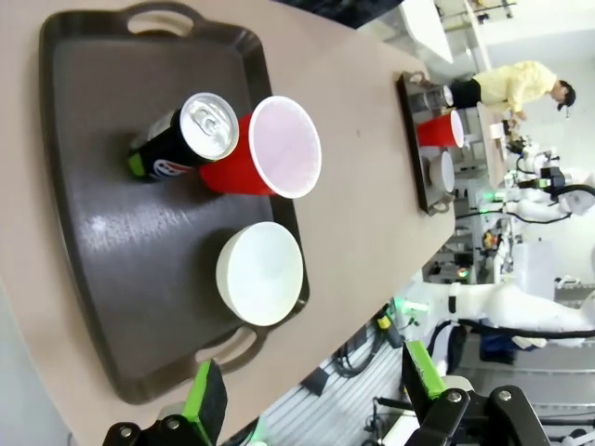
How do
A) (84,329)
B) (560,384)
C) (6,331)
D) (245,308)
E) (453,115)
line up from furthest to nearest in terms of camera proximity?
(560,384) → (453,115) → (245,308) → (84,329) → (6,331)

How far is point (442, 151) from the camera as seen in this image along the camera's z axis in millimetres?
935

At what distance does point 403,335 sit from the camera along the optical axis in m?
1.023

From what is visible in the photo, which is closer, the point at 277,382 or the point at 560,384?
the point at 277,382

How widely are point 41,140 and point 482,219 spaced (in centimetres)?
263.6

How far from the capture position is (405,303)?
1015 millimetres

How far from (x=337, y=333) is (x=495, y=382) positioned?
3417 mm

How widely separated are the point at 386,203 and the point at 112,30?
60.8 centimetres

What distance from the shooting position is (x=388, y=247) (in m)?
0.711

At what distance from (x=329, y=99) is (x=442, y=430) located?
23.12 inches

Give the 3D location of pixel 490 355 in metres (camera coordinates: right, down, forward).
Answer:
(2.089, 1.306, 2.927)

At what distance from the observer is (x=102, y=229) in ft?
0.935

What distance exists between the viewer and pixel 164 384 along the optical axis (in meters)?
0.312

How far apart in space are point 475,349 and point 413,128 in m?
3.245

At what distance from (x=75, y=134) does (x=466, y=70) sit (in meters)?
4.866

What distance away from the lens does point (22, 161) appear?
22.1 cm

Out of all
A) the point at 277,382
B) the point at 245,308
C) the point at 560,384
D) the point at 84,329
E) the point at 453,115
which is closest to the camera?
the point at 84,329

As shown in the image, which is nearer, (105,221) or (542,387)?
(105,221)

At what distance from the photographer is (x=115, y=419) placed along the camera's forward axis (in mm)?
277

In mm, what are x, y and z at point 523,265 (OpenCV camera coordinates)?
(2085, 313, 2503)

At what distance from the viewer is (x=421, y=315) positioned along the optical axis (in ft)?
3.262

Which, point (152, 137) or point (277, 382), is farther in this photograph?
point (277, 382)

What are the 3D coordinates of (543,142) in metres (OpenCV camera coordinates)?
(3.304, -1.144, 3.426)
